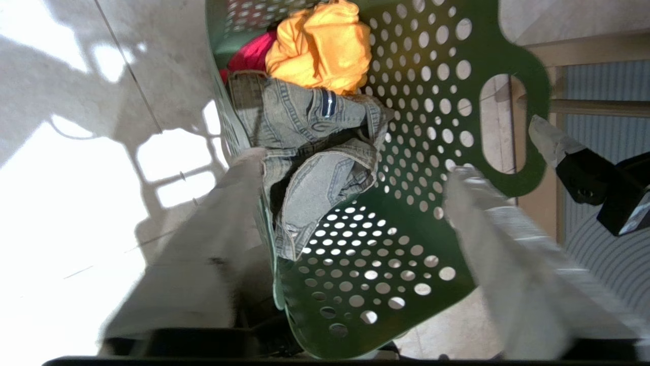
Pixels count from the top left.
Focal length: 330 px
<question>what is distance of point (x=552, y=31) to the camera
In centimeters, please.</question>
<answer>57.0</answer>
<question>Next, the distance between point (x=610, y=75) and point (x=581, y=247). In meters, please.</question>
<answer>0.393</answer>
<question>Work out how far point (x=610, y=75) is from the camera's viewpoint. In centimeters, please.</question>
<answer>53.0</answer>
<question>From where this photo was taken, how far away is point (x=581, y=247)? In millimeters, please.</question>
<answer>734</answer>
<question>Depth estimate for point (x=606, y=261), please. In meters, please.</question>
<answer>0.703</answer>
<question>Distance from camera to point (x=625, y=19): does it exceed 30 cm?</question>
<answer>yes</answer>
